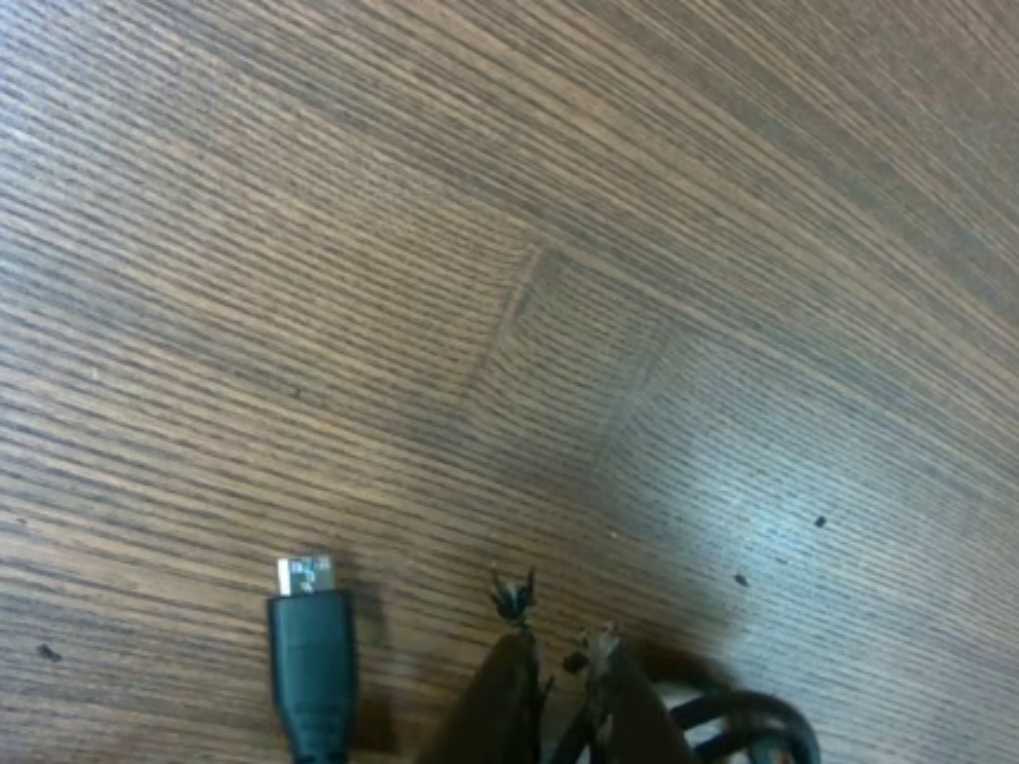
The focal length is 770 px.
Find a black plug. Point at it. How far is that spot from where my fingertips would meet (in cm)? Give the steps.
Where the fingertips would meet: at (565, 676), depth ≈ 9.5 cm
Black plug: at (307, 651), depth ≈ 15.2 cm
Forward = object depth - fingertip depth = 15.2 - 9.5 = 5.7 cm
Right of the fingertips ≈ -5.2 cm
Down from the fingertips ≈ 1.5 cm
Total distance = √(forward² + right² + down²) = √(5.7² + (-5.2)² + 1.5²) = 7.9 cm
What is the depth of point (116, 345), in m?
0.134
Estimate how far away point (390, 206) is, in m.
0.149
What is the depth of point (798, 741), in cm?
22.1
